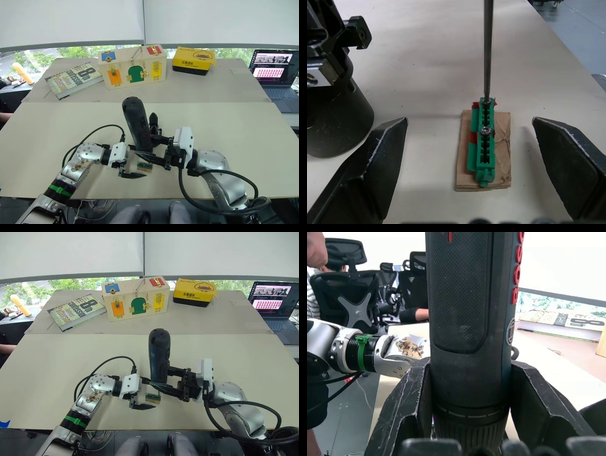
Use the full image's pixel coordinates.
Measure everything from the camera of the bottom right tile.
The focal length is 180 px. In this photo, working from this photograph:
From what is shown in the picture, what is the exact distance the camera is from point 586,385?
1.025 feet

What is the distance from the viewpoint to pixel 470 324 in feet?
0.210

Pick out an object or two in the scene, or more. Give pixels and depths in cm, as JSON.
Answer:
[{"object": "screwdriver", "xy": [468, 302], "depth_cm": 6.2}]

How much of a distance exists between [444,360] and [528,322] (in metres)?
0.551

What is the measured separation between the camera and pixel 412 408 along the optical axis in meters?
0.059

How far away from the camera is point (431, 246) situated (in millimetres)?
63

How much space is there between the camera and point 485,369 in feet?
0.227

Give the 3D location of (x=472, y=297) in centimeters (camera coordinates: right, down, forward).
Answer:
(0.5, -1.5, 6.1)

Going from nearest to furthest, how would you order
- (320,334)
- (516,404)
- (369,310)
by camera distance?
(516,404)
(320,334)
(369,310)

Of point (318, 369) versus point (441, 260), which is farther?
point (318, 369)

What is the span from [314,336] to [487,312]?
281mm

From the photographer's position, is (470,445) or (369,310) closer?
(470,445)

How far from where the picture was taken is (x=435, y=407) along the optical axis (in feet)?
0.272

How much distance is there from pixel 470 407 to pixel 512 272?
53mm

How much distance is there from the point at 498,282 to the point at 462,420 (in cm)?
5.7

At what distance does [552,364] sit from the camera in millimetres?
380

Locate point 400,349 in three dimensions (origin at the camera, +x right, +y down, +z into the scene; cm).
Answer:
(-7.9, 0.7, 24.8)

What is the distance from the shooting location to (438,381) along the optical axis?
0.077 metres
